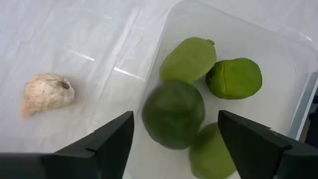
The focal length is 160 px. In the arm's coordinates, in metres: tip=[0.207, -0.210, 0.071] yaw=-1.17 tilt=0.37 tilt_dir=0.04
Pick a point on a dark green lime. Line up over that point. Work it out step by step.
Dark green lime: pixel (173, 114)
Going straight down, the gripper lands at: (172, 116)
Gap right in the image ≈ 0.002 m
Gap up in the image ≈ 0.002 m
Image right, in the arm's axes = (cos(yaw), sin(yaw)) = (cos(-1.17), sin(-1.17)) = (0.390, -0.921)
Image up, in the arm's axes = (-sin(yaw), cos(yaw)) = (0.921, 0.390)
Move = gap right · image right + gap up · image up = 0.002 · (0.390, -0.921) + 0.002 · (0.921, 0.390) = (0.003, -0.001) m
Target = tip + move = (0.207, -0.210) + (0.003, -0.001) = (0.210, -0.211) m
Distance to move = √(0.003² + (-0.001)²) = 0.003 m
Lined up before moving (within 0.02 m)? 0.003 < 0.02, so yes
